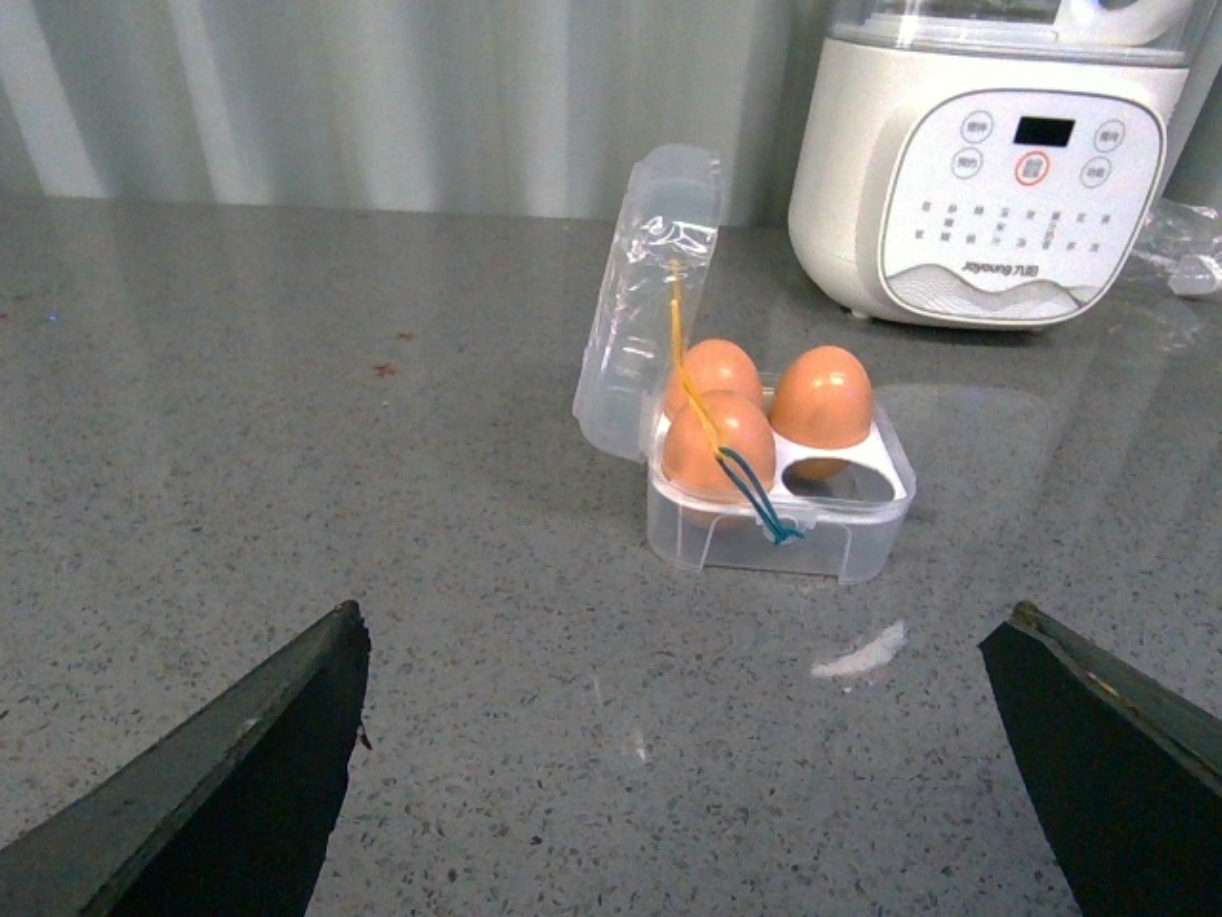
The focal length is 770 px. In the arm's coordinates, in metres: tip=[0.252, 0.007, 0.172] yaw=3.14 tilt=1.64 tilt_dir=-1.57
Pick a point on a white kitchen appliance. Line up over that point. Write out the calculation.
White kitchen appliance: at (986, 142)
Spot straight below the gripper: below the picture
Gap right in the picture ≈ 0.196 m
Gap up in the picture ≈ 0.367 m
Picture right, in the arm's axes = (cos(yaw), sin(yaw)) = (cos(3.14), sin(3.14)) = (-1.000, 0.002)
Picture up, in the arm's axes = (-sin(yaw), cos(yaw)) = (-0.002, -1.000)
Move = gap right × picture right + gap up × picture up = 0.196 × (-1.000, 0.002) + 0.367 × (-0.002, -1.000) = (-0.197, -0.367) m
Target = tip + move = (0.252, 0.007) + (-0.197, -0.367) = (0.055, -0.360) m
Length of the move = √((-0.197)² + (-0.367)²) = 0.417 m
Lined up before the move (within 0.02 m)? 0.417 ≥ 0.02, so no
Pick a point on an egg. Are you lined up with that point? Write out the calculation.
Egg: at (718, 363)
Spot straight below the gripper: below the picture
Gap right in the picture ≈ 0.036 m
Gap up in the picture ≈ 0.209 m
Picture right, in the arm's axes = (cos(yaw), sin(yaw)) = (cos(3.14), sin(3.14)) = (-1.000, 0.002)
Picture up, in the arm's axes = (-sin(yaw), cos(yaw)) = (-0.002, -1.000)
Move = gap right × picture right + gap up × picture up = 0.036 × (-1.000, 0.002) + 0.209 × (-0.002, -1.000) = (-0.036, -0.209) m
Target = tip + move = (0.252, 0.007) + (-0.036, -0.209) = (0.216, -0.202) m
Length of the move = √((-0.036)² + (-0.209)²) = 0.212 m
Lined up (within 0.02 m)? 0.212 ≥ 0.02, so no
